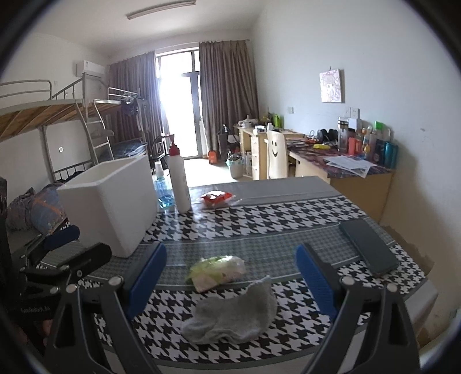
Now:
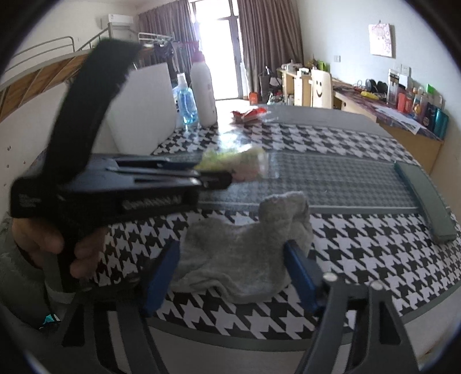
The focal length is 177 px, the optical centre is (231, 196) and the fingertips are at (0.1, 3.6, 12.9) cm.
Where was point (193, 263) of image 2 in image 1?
[207, 326]
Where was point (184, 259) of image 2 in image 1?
[200, 325]
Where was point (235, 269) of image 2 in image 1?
[233, 325]
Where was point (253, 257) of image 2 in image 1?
[242, 316]
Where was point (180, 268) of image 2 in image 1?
[200, 330]
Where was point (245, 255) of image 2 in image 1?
[237, 316]
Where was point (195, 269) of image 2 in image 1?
[210, 330]
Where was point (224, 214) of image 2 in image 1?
[217, 292]
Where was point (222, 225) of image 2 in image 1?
[218, 300]
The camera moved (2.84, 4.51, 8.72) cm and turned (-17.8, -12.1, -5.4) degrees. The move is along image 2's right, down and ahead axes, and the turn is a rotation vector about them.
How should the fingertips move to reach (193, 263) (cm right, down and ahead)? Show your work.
Same point in image 1: (207, 326)
Lens distortion: too large to triangulate
Depth by eye ≈ 12.6 cm
Right of the camera ≈ -2.9 cm
Down from the camera ≈ 5.1 cm
From the fingertips = (right, down, depth) − fingertips = (-2.9, 5.1, 12.6) − (0.1, 3.6, 12.9) = (-3.0, 1.5, -0.3) cm
Between the fingers? maybe
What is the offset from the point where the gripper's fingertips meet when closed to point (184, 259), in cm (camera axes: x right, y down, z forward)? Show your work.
Same point in image 1: (200, 325)
Lens distortion: too large to triangulate
Depth by eye ≈ 13.0 cm
Right of the camera ≈ -3.7 cm
Down from the camera ≈ 5.0 cm
From the fingertips = (right, down, depth) − fingertips = (-3.7, 5.0, 13.0) − (0.1, 3.6, 12.9) = (-3.8, 1.4, 0.1) cm
Between the fingers? maybe
